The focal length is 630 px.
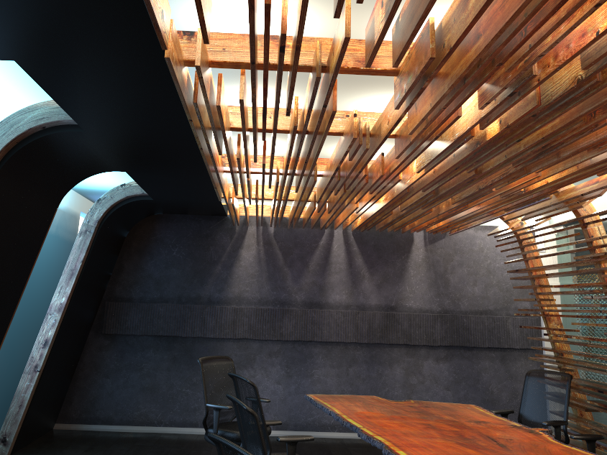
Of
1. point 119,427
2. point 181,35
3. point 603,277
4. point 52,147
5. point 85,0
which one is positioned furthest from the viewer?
point 119,427

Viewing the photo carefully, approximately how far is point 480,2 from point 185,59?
1717 millimetres

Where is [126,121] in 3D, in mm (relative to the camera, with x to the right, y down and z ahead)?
(-1292, -770, 4501)

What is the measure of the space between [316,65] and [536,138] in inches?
74.6

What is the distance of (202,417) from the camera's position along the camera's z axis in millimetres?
9337

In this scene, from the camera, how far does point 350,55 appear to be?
350 centimetres

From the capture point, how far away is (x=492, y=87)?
341cm

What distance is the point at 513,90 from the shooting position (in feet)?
10.8

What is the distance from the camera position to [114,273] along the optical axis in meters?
9.48

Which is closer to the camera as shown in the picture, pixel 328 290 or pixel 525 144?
pixel 525 144

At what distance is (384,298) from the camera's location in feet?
31.9

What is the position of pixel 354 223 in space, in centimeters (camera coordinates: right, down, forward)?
(76, -6, 941)

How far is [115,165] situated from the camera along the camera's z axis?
6.07m

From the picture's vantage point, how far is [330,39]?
3506 millimetres

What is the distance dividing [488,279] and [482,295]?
0.86 ft

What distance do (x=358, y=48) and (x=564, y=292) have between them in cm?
467

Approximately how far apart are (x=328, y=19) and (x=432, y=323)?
6.63 meters

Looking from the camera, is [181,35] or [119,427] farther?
[119,427]

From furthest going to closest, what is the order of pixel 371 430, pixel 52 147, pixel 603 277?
pixel 603 277
pixel 371 430
pixel 52 147

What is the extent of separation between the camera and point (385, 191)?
20.9ft

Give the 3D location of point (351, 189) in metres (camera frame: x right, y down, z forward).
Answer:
(0.48, -0.39, 6.39)

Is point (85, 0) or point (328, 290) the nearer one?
point (85, 0)

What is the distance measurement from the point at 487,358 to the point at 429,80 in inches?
289
